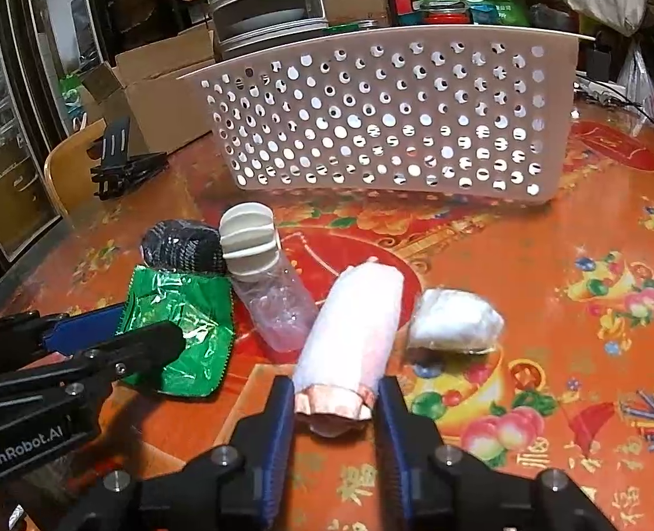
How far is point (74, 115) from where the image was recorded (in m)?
1.54

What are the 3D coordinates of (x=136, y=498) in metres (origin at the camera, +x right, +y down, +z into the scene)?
(-0.042, 0.049, 0.057)

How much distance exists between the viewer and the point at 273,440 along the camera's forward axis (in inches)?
3.23

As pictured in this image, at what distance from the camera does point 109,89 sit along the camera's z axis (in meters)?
0.46

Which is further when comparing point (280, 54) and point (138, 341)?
point (280, 54)

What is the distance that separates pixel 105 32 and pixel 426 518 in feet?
4.11

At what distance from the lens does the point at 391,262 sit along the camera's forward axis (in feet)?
0.68

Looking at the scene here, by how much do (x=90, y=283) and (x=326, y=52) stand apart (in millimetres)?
262

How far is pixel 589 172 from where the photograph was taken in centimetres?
25.9

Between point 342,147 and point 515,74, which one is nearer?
point 515,74

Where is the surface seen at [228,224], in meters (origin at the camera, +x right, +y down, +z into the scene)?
(-0.052, -0.022, 0.186)

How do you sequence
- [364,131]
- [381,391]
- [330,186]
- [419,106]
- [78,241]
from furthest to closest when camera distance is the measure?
1. [78,241]
2. [330,186]
3. [364,131]
4. [419,106]
5. [381,391]

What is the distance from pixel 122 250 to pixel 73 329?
17.1cm

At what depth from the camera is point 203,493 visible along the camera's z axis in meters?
0.06

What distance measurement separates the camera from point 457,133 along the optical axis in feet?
0.66

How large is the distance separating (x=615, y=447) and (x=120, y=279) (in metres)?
0.33

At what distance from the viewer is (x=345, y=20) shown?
914 millimetres

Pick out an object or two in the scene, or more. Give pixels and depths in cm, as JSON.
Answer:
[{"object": "pink-white rolled cloth", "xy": [355, 336], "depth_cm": 12.9}]
